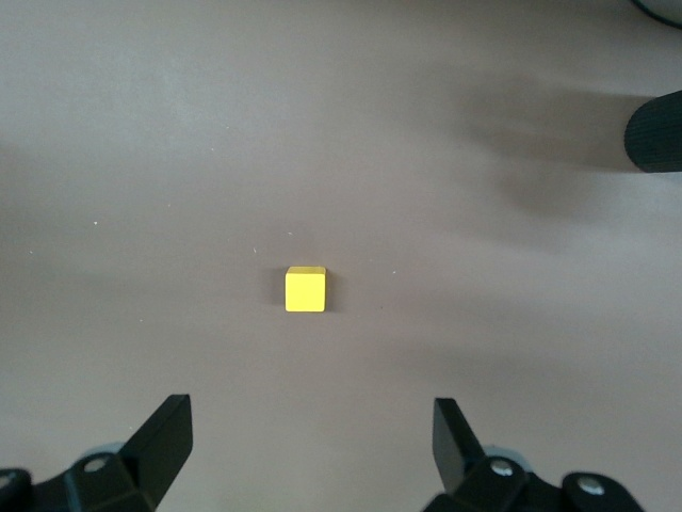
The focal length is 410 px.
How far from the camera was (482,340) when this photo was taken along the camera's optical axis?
0.58 m

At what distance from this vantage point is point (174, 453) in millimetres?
135

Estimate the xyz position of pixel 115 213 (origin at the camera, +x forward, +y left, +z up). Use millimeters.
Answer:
(556, 310, 59)

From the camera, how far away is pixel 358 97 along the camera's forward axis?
0.53 m

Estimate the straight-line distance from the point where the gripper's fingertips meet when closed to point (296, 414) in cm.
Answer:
47.8

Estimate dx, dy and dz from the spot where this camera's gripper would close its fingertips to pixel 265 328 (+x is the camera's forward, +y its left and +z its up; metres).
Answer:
(0.419, 0.099, -0.040)

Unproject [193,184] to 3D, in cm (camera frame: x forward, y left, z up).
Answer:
(54.9, 20.0, 9.8)

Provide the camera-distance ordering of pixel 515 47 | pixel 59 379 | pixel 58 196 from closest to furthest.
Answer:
pixel 515 47
pixel 58 196
pixel 59 379

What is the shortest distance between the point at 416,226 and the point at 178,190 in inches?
12.69

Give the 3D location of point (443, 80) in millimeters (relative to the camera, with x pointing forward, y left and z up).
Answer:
(524, -128, 226)

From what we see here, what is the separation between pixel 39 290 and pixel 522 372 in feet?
2.29

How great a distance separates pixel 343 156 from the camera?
541 millimetres

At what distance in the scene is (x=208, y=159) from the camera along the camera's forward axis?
0.54 m

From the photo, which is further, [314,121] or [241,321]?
[241,321]

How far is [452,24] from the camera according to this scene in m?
0.51

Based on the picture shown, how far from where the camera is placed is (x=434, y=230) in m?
0.56

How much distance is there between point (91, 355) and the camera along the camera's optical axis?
59.2cm

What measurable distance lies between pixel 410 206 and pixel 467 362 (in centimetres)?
23.8

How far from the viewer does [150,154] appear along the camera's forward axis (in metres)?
0.54

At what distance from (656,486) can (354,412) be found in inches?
18.74

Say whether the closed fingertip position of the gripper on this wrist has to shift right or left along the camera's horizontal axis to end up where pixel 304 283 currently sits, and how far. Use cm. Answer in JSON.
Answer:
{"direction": "left", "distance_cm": 3.9}

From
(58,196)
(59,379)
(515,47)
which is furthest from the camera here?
(59,379)

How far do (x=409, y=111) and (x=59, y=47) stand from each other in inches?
17.88

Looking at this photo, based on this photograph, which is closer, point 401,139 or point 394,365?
point 401,139

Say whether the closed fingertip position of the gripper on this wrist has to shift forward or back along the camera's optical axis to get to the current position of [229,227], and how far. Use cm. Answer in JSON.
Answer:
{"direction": "forward", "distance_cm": 39.5}

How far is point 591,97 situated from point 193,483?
0.79m
